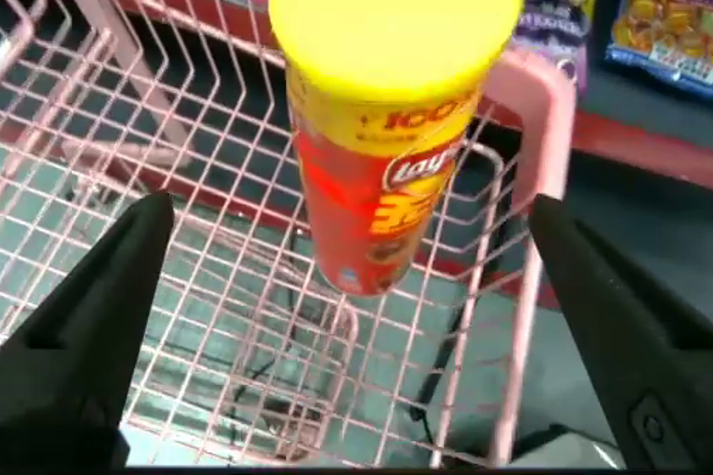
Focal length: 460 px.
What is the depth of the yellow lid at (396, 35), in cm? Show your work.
Physical size ≈ 6.8 cm
Endpoints: (276, 35), (509, 35)
Size in the image = 509 − 276 = 233 px
Distance = focal length × physical size ÷ size in the image = 460 × 6.8 ÷ 233 = 13.4 cm
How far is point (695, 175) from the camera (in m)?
0.54
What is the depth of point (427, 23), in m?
0.13
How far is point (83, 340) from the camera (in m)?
0.08
